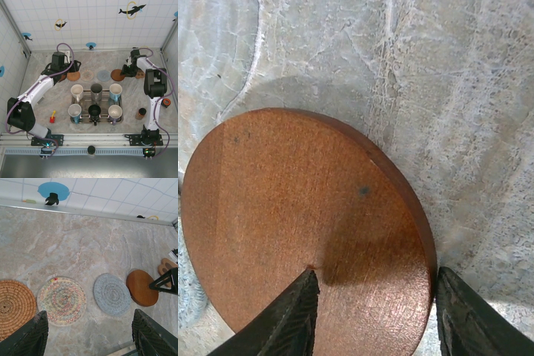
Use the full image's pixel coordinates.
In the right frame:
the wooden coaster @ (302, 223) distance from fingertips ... 0.032 metres
